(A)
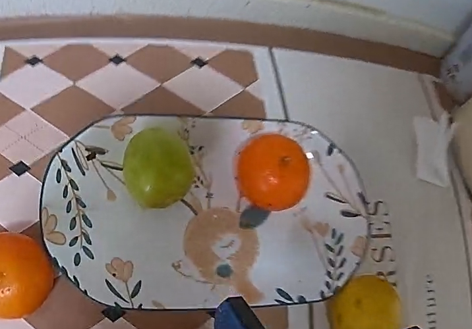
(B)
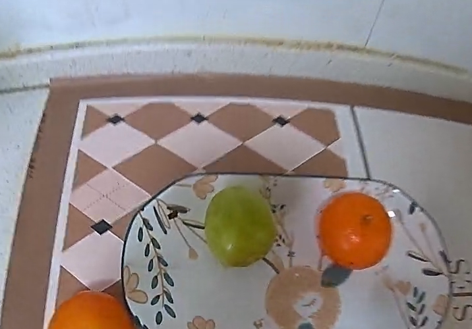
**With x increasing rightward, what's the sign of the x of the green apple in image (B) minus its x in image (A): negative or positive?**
positive

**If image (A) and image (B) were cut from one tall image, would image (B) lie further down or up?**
up

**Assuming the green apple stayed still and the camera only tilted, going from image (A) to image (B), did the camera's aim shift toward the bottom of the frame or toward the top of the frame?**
toward the top of the frame

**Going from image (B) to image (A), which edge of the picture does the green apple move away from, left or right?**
right

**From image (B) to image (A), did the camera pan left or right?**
right

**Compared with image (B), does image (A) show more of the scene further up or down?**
down

